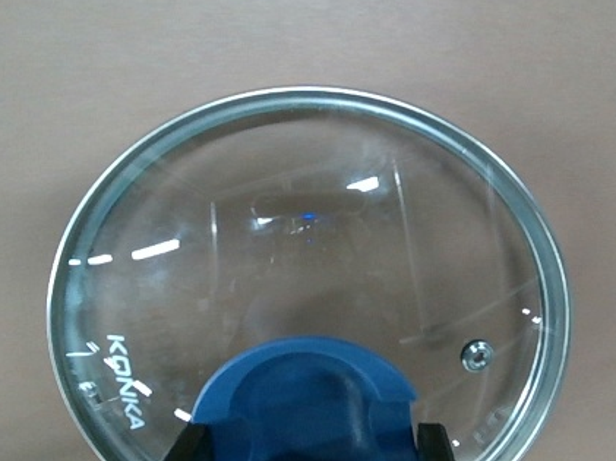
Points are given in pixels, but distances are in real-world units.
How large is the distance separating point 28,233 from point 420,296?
0.444 feet

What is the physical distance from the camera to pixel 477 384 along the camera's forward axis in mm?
201

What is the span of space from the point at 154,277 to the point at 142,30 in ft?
0.260

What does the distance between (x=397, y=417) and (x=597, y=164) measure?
0.415 ft

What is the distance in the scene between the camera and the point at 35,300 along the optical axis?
20.5cm

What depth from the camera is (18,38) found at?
185 millimetres

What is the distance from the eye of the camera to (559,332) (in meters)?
0.192

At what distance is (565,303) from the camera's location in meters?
0.189

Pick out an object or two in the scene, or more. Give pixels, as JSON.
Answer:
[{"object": "glass lid", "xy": [315, 272]}]

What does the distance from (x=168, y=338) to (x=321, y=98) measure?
0.305 ft

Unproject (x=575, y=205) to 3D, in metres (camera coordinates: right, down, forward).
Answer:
(0.099, -0.009, 0.203)

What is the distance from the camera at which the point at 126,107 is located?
7.50 inches

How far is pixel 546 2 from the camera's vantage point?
0.612 feet

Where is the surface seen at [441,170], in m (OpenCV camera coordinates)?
(0.044, -0.020, 0.184)

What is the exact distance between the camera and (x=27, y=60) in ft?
0.612
